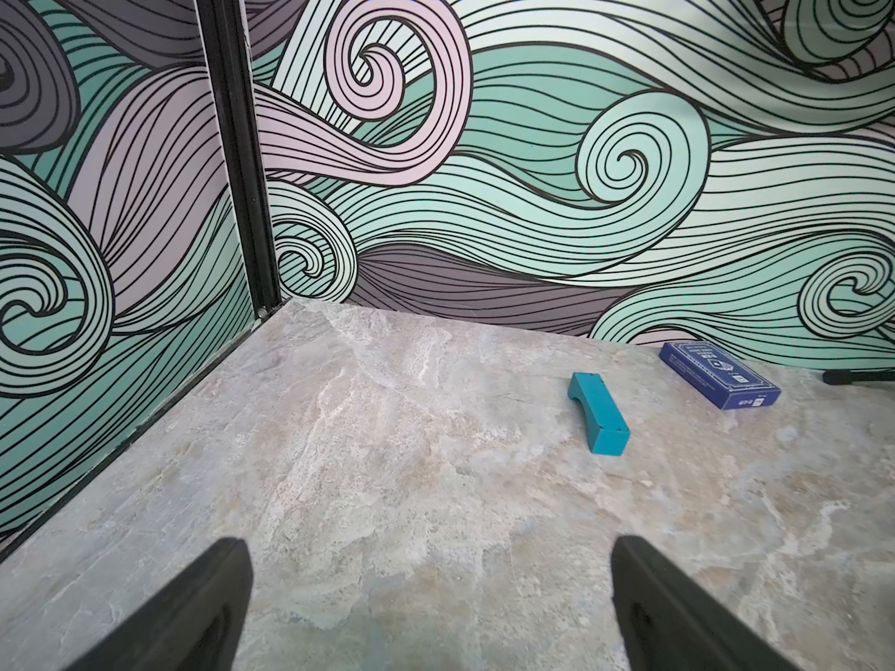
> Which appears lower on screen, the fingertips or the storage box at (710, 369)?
In the image, the fingertips appear lower than the storage box at (710, 369).
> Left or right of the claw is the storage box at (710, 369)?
Right, judging by the image.
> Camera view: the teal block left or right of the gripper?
Looks like right.
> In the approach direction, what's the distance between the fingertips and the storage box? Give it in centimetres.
The storage box is 26.9 cm ahead.
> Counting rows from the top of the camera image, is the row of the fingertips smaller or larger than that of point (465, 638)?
The row number is smaller for the fingertips.
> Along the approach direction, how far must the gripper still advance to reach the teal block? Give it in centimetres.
Estimated 17.6 cm.
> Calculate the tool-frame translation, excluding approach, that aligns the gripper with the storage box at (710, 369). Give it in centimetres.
Move 28.8 cm to the right and 10.8 cm down.
